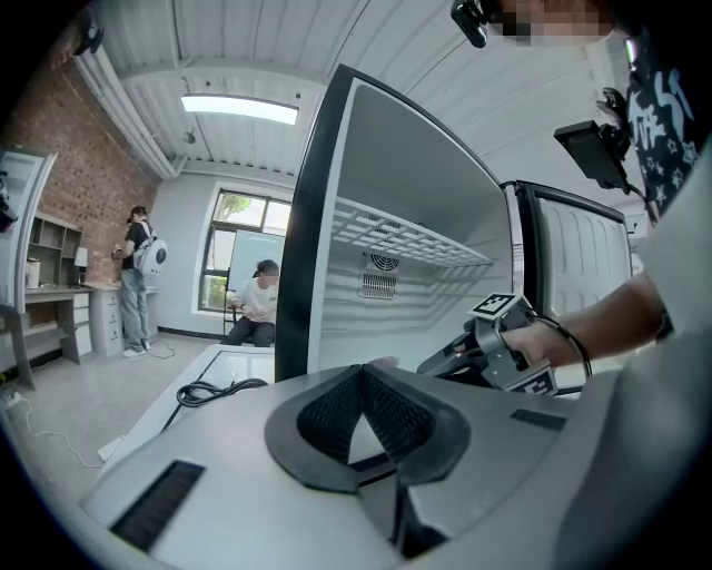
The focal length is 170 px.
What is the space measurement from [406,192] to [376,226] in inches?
7.51

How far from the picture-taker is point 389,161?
0.834ft

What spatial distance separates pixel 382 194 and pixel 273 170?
10.603ft

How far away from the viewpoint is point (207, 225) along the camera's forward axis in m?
2.249

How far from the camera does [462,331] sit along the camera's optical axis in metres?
0.365

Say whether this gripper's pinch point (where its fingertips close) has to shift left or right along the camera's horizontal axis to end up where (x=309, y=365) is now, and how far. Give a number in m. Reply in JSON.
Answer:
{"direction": "left", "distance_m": 0.041}

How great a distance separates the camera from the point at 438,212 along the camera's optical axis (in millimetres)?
395

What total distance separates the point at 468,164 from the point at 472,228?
0.171 metres

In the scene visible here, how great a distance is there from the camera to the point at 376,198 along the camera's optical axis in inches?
13.86

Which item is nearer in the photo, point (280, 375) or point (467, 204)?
point (280, 375)

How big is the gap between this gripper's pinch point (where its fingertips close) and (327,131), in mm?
183

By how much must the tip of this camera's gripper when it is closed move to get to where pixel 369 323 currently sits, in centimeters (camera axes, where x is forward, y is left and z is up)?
(26.7, -2.0, -3.5)

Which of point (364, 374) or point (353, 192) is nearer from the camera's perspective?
point (364, 374)

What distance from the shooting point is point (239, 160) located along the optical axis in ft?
6.991

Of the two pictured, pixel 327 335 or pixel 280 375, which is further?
pixel 327 335

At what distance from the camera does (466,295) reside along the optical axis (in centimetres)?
36.6

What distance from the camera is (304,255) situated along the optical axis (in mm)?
107

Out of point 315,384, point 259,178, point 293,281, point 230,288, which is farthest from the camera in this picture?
point 259,178

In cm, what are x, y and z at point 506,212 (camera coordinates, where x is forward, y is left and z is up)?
(28.6, -33.3, 16.3)

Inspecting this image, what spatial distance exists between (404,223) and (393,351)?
0.324 metres

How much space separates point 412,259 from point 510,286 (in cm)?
23.4

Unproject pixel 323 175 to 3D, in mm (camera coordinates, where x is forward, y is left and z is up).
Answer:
(110, 25, 81)

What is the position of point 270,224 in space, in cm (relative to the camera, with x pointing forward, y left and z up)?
(292.2, 166.7, 116.6)

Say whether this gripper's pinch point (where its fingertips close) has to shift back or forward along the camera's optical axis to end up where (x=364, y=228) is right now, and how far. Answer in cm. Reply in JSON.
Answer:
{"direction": "forward", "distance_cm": 11.8}

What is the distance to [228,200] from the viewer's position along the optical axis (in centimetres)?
253.1

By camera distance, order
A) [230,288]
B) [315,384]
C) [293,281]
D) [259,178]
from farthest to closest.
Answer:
[259,178]
[230,288]
[293,281]
[315,384]

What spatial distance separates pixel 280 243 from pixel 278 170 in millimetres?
1388
